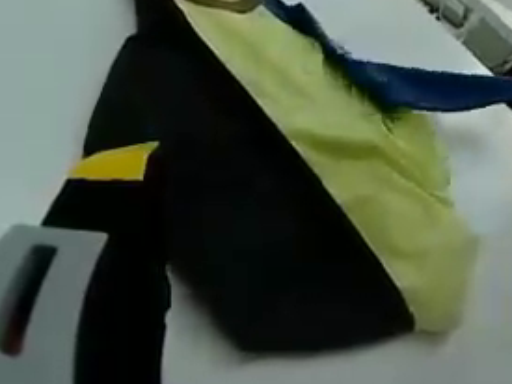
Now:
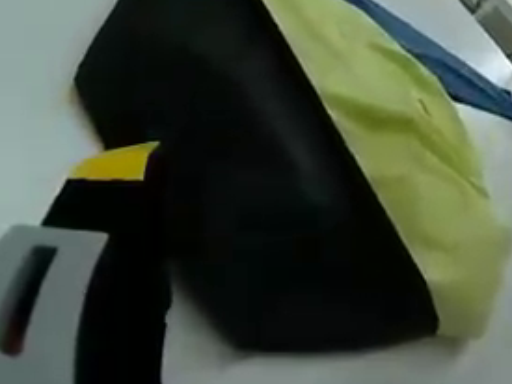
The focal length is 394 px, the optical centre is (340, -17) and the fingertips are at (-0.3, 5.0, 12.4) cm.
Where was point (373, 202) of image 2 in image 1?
[343, 220]
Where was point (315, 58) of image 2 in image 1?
[277, 97]
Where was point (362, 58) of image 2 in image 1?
[326, 93]
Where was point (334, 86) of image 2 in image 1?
[297, 122]
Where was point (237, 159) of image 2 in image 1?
[217, 193]
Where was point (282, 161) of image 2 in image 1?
[255, 192]
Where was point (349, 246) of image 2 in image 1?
[321, 259]
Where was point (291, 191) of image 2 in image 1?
[266, 216]
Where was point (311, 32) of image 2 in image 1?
[274, 73]
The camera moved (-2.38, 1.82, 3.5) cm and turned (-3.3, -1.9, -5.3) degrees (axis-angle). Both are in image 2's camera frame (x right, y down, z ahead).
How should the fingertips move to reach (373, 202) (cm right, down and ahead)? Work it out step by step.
In image 1: (343, 220)
Lens distortion: too large to triangulate
Depth ≈ 18.6 cm
Right of the camera ≈ 1.7 cm
Down from the camera ≈ 11.7 cm
From the fingertips = (right, down, depth) - fingertips = (1.7, 11.7, 18.6) - (-0.3, 5.0, 12.4) = (2.0, 6.7, 6.2) cm
Between the fingers? no
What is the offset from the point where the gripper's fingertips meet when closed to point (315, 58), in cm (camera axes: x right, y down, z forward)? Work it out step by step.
In image 1: (277, 97)
Lens distortion: too large to triangulate
Depth ≈ 29.1 cm
Right of the camera = (x - centre x) · depth / focal length = (315 - 340) · 29.1 / 394 = -1.8 cm
Down from the camera = (y - centre y) · depth / focal length = (58 - (-17)) · 29.1 / 394 = 5.5 cm
From the fingertips = (right, down, depth) - fingertips = (-1.8, 5.5, 29.1) - (-0.3, 5.0, 12.4) = (-1.5, 0.5, 16.7) cm
Between the fingers? no
